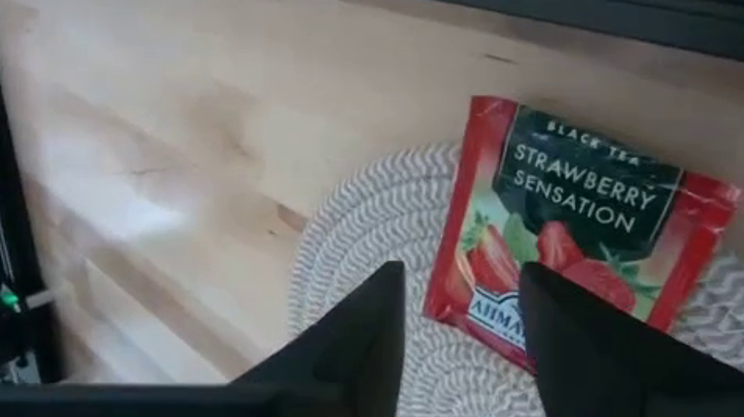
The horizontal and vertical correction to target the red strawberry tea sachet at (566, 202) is 2.7 centimeters to the right and 0.9 centimeters up.
